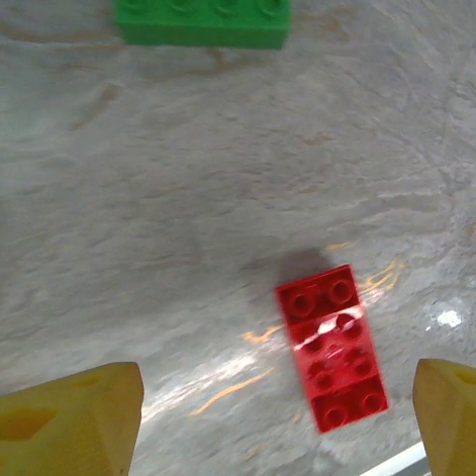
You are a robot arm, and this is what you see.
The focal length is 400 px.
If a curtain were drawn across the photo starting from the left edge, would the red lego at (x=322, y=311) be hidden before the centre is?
No
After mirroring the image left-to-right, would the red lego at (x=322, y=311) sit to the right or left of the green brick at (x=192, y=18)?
Left
